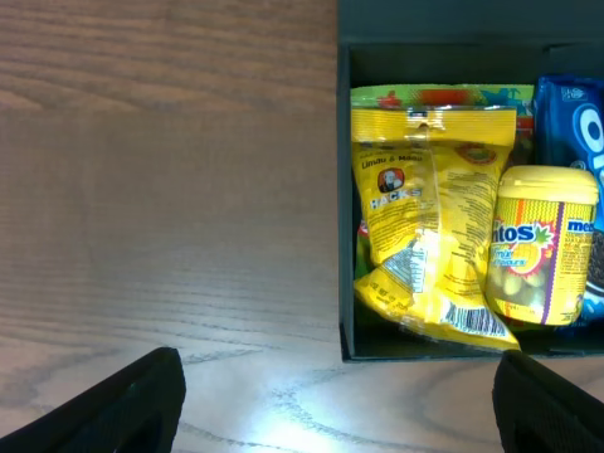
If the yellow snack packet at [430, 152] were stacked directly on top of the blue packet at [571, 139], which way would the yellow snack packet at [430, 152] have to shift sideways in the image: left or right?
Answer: right
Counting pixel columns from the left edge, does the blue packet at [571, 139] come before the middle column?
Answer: no
